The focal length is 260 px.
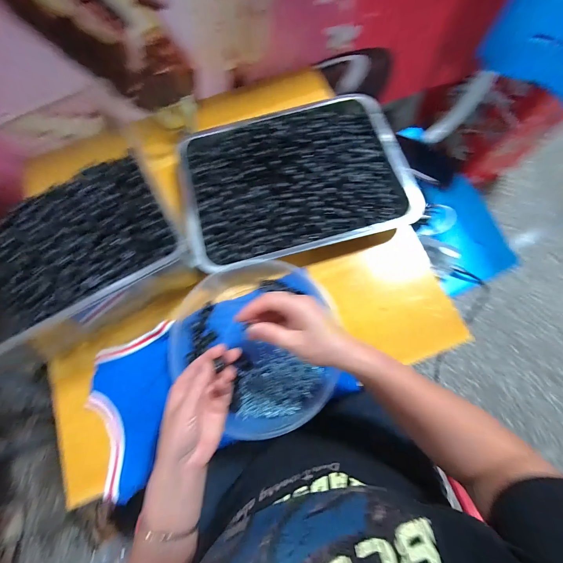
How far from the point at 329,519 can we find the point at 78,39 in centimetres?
70.2

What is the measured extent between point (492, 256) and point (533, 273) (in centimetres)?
62.6

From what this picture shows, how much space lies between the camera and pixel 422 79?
2.269ft

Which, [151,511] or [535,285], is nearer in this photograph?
[151,511]

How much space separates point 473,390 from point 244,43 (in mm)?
1145

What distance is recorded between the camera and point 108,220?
40.6 cm

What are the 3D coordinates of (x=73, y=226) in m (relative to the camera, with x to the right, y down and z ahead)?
(-0.324, -0.085, 0.412)

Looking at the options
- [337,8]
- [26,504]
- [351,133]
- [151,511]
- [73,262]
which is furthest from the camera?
[26,504]

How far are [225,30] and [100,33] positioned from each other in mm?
207

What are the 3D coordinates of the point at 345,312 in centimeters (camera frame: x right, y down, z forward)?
(10.2, 5.0, 42.4)

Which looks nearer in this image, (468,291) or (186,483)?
(186,483)

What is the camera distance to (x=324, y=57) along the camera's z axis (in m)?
0.600

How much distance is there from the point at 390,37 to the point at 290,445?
39.76 inches

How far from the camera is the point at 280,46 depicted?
1.838 ft

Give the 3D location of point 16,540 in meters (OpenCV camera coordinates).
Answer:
(-0.852, 0.833, 0.847)

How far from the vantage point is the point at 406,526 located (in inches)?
7.32

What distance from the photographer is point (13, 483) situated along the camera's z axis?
2.923ft

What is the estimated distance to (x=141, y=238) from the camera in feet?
1.347

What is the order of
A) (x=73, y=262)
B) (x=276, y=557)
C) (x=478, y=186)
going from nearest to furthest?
1. (x=276, y=557)
2. (x=73, y=262)
3. (x=478, y=186)

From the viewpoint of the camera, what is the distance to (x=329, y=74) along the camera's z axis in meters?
0.655

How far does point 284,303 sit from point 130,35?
523mm

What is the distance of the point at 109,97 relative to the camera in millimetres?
509

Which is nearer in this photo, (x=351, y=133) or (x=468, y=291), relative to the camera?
(x=351, y=133)
